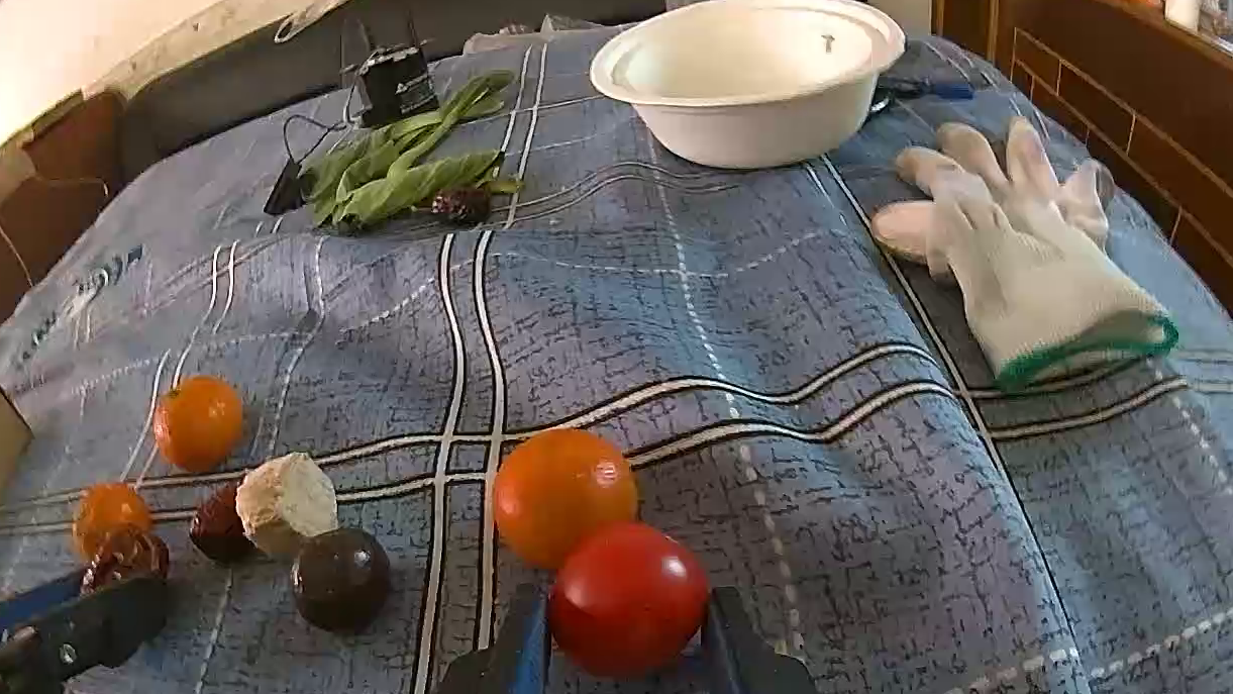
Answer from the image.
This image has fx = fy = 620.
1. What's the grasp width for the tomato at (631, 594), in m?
Just about 0.027 m.
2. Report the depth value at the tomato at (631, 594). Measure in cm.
Depth: 10.8 cm.
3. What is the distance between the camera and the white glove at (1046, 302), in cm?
Maybe 15.2 cm.
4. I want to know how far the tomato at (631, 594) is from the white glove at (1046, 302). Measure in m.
approx 0.151 m
